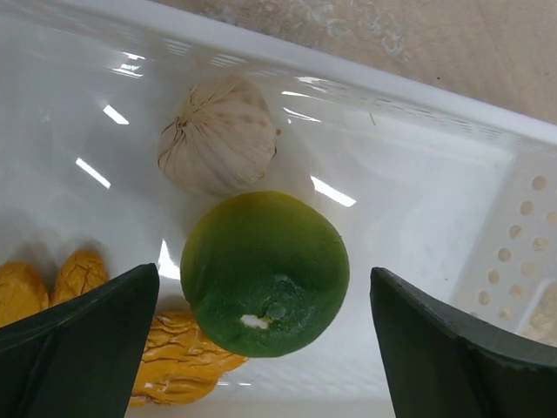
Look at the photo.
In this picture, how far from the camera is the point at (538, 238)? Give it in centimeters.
about 19.9 centimeters

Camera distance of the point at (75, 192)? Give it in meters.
about 0.168 meters

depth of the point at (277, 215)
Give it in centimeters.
about 14.8 centimeters

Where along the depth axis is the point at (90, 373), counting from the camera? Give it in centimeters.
about 9.5 centimeters

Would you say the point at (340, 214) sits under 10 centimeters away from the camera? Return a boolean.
false

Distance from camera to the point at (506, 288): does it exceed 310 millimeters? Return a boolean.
false

